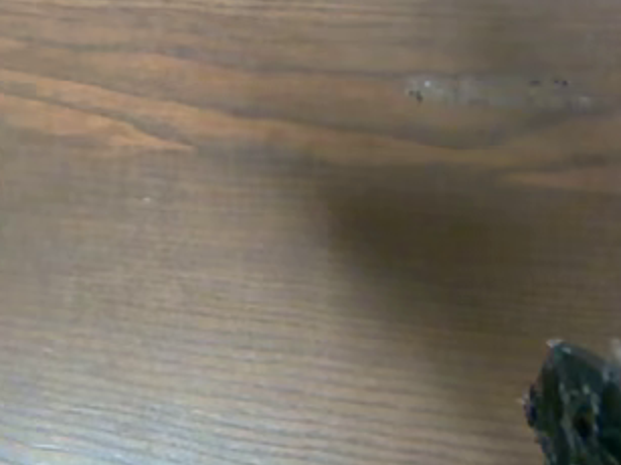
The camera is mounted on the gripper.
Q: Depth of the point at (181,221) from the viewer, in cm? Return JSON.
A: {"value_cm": 29.9}
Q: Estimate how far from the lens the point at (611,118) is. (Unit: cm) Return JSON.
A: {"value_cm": 32.2}
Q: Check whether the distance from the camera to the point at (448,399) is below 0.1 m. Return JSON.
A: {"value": false}
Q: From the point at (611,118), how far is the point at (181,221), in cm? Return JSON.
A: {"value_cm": 20.2}
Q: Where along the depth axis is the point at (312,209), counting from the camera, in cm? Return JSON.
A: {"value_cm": 30.4}
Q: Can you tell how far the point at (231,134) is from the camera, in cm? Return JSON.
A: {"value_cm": 31.2}
